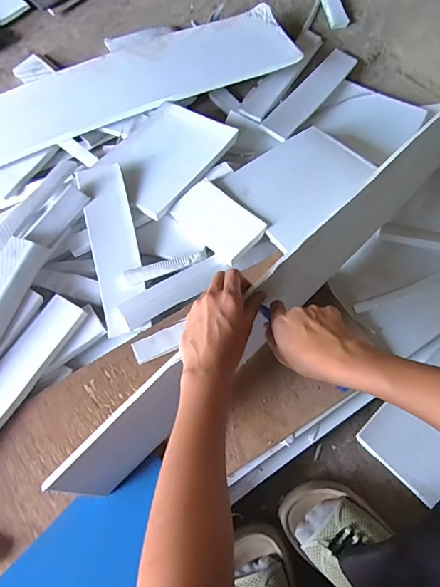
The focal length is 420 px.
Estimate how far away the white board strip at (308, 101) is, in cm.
80.7
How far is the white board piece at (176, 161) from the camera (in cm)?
71.7
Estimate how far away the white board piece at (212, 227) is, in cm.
65.1
